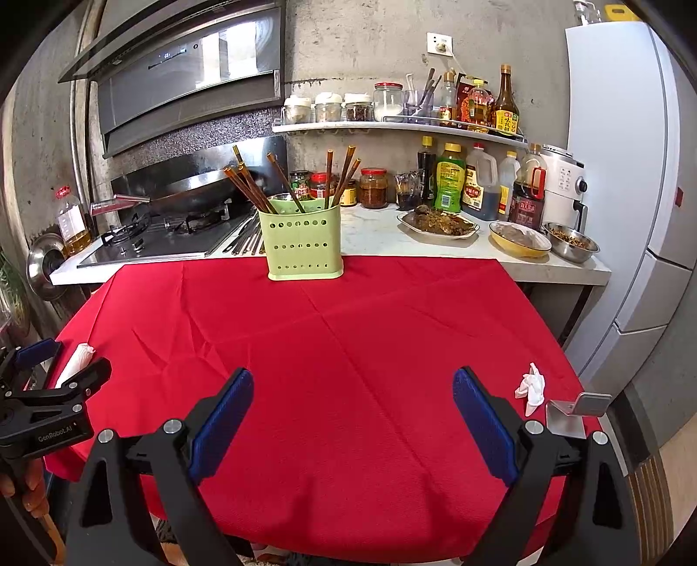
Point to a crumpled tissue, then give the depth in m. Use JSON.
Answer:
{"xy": [532, 388], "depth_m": 0.249}

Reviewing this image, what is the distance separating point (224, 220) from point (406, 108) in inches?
26.13

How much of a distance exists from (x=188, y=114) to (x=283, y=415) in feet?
3.40

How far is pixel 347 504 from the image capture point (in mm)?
187

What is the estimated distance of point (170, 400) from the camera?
0.26 meters

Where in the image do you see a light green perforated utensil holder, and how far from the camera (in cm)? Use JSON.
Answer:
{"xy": [304, 244], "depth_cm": 45.1}

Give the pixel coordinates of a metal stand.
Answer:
(575, 414)

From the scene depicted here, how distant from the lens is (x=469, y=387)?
0.305ft

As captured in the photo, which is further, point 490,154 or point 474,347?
point 490,154

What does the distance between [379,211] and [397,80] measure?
1.552 ft

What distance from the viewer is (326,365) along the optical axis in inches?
12.84

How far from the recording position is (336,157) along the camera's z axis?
82.9cm

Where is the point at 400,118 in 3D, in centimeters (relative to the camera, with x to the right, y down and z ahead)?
(14.2, -52.0, 64.3)

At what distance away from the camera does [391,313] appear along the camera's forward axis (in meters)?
0.41

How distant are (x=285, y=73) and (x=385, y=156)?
1.526 ft

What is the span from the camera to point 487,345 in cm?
34.2

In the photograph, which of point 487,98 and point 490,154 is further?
point 490,154

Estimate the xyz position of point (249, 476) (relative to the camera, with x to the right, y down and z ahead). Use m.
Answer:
(-0.099, 0.173, 0.204)

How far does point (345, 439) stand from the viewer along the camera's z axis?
244 millimetres

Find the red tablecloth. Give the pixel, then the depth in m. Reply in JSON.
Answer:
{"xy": [349, 348], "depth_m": 0.348}

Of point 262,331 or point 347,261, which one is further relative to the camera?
point 347,261
